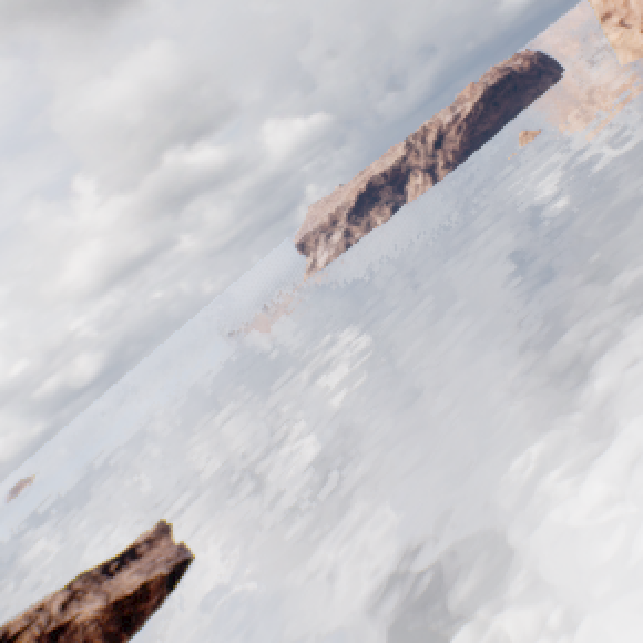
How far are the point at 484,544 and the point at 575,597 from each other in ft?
32.3

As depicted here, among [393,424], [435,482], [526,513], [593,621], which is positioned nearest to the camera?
[593,621]

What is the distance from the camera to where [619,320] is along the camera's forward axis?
57607mm

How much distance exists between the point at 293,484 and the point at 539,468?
38.9m

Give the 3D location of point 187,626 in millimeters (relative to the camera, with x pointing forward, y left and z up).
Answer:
(74853, 11888, -26994)

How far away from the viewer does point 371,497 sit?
66731 mm

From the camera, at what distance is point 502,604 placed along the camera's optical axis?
142ft

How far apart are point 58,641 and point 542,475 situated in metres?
58.4

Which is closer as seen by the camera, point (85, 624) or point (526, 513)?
point (526, 513)

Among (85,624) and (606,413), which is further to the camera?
(85,624)

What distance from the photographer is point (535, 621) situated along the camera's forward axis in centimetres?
4030

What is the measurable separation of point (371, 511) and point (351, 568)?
20.1 feet

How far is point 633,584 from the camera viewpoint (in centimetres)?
3695

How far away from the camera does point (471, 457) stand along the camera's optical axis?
58.7 m

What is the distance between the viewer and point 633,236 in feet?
224

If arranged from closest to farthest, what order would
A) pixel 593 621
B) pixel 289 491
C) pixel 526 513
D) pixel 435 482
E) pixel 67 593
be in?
1. pixel 593 621
2. pixel 526 513
3. pixel 435 482
4. pixel 289 491
5. pixel 67 593

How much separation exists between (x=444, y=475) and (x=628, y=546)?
2173 centimetres

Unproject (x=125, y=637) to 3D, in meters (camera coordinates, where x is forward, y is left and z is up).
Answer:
(83.94, 19.59, -31.04)

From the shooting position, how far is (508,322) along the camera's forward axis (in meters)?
74.7

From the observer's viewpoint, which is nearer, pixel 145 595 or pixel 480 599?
pixel 480 599

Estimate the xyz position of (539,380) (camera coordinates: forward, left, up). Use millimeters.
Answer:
(60048, -18426, -4395)

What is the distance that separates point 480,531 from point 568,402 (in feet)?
37.9

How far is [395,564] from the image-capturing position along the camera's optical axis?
181 feet
